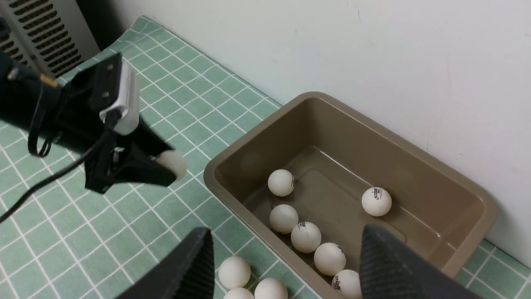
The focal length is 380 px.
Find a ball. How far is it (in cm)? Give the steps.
Pixel: (376, 202)
Edge pixels: (361, 202), (391, 202)
Apparent size = 391 − 361 = 30 px
Actual size ≈ 4.1 cm
Distance = focal length × actual size ÷ apparent size = 380 × 4.1 ÷ 30 = 51.9 cm
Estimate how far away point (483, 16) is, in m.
0.34
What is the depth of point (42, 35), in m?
0.87
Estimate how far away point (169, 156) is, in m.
0.45
